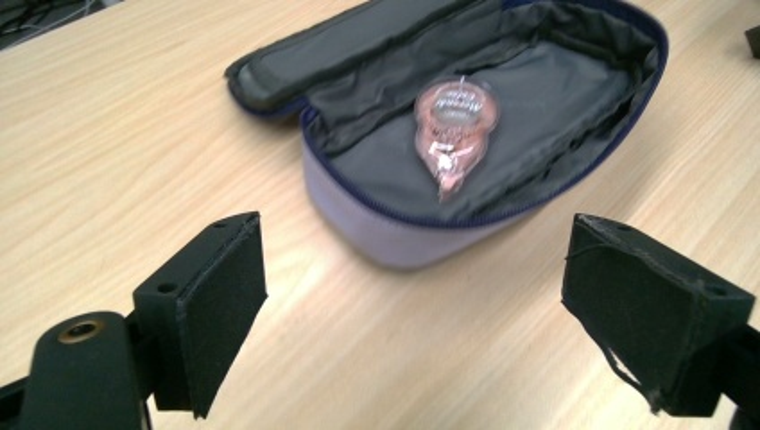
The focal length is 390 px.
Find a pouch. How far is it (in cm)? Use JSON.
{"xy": [569, 58], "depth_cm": 26.6}
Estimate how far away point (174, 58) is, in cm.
32.3
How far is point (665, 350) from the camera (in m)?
0.07
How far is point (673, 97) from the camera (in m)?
0.26
